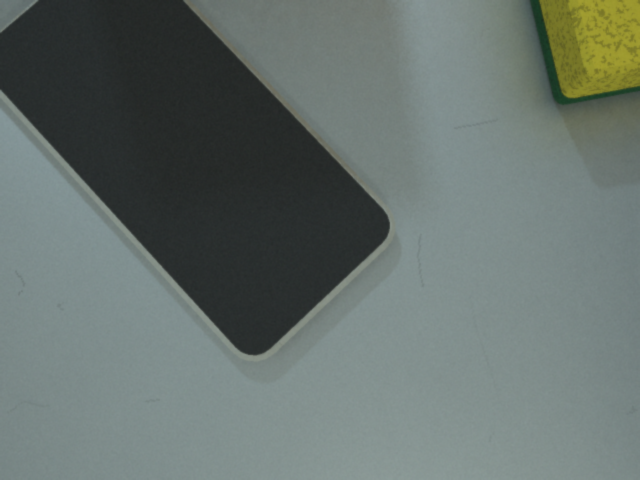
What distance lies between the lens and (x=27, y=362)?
20.7 centimetres

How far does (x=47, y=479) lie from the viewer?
0.666 feet

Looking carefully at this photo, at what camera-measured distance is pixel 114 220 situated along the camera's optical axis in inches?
8.08

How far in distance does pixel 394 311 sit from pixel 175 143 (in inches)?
3.63

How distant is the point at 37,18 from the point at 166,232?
0.284 feet

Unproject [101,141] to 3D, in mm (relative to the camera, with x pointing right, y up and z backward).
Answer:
(-73, 33, -207)

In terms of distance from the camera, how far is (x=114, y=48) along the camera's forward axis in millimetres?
210

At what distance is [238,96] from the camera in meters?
0.209

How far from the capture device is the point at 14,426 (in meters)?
0.205

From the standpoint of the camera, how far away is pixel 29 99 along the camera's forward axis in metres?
0.208

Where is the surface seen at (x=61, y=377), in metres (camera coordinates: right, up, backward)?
(-0.086, -0.046, -0.207)

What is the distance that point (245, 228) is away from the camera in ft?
0.669

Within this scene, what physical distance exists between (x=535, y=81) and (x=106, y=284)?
16.4 cm

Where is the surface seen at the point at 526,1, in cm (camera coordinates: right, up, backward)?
(7.4, 8.5, -22.2)

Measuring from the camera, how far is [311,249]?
0.203 metres

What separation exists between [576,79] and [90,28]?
16.1 cm

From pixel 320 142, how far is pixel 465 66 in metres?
0.060
